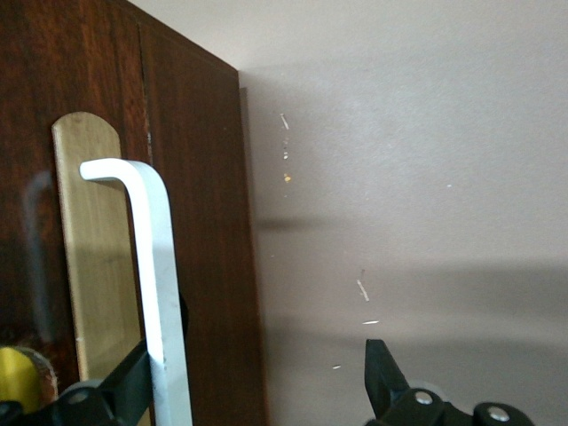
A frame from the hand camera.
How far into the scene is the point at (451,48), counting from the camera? About 22.0 centimetres.
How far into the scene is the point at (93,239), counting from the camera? About 14.2 centimetres.
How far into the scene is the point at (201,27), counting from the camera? About 29.1 centimetres.
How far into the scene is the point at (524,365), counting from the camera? About 21.7 centimetres.
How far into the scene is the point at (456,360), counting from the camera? About 23.2 centimetres.
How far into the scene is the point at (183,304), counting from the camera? About 18.4 centimetres.
